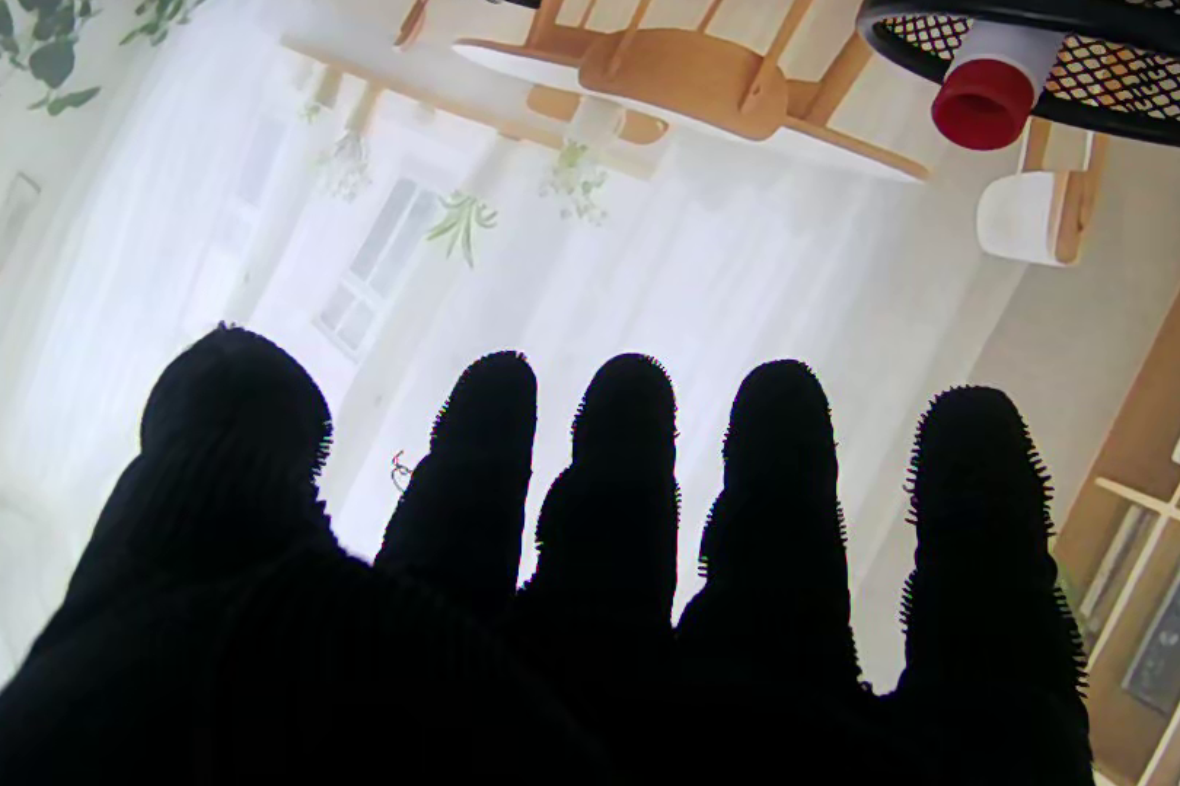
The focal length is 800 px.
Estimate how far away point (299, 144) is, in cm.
79.1
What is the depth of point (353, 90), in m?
0.761
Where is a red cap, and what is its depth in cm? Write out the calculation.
Location: (984, 101)
Edge pixels: (941, 86), (1025, 123)
Apparent span = √((1025 - 941)² + (123 - 86)²) = 92 px
Physical span ≈ 1.4 cm
Depth = focal length · physical span / apparent span = 800 · 1.4 / 92 = 12.2 cm
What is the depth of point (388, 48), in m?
0.741
